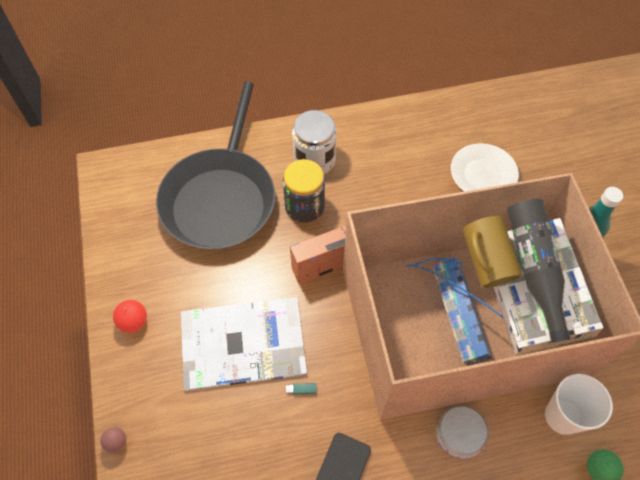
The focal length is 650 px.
distance between the box seen at (318, 255) and the plate seen at (483, 167) - 448 millimeters
distance camera to the cup seen at (578, 405) - 1140 millimeters
point (545, 299)–the cup seen at (578, 405) distance - 240 millimeters
deeper object, the can seen at (462, 432) vs the plate seen at (483, 167) - the plate
depth of point (461, 330) - 1177 millimeters
distance between point (73, 393) and the can seen at (462, 432) - 1460 millimeters
